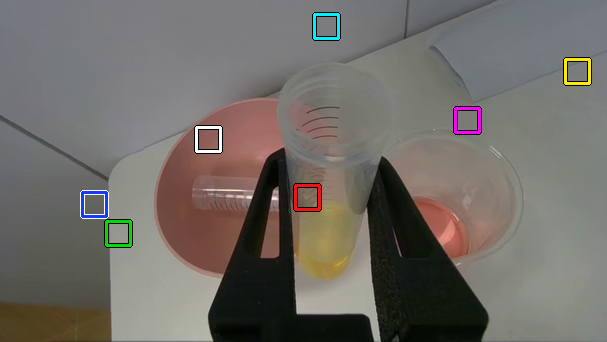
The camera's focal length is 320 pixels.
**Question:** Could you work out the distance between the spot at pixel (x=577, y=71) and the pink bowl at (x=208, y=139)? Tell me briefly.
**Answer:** Roughly 0.355 meters in a straight line.

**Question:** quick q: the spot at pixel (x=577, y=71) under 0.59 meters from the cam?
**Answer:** yes

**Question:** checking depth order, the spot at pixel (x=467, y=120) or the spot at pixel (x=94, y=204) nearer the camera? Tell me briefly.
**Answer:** That would be the spot at pixel (x=467, y=120).

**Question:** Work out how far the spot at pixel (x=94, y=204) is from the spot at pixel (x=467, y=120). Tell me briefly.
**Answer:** It comes to 0.473 meters.

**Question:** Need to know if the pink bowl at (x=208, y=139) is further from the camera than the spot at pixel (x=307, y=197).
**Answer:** yes

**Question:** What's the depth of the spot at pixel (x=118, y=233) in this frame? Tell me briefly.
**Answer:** The camera is 0.333 meters from the spot at pixel (x=118, y=233).

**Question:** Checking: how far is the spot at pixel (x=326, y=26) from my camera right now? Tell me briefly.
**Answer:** That's 0.324 meters.

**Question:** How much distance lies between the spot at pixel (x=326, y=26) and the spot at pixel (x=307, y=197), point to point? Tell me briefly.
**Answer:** Somewhere around 0.267 meters.

